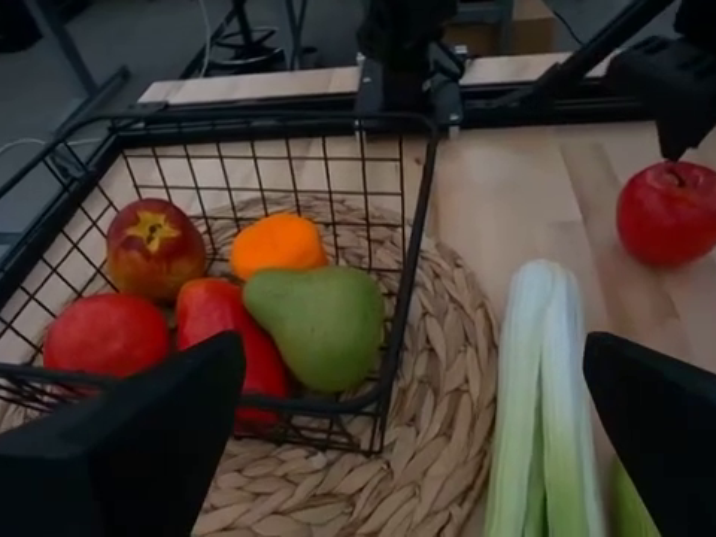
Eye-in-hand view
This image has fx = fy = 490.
The red apple is placed, relative to the green pear, to the right in this shot.
Vertical direction in the photo, the green pear to the red apple: up.
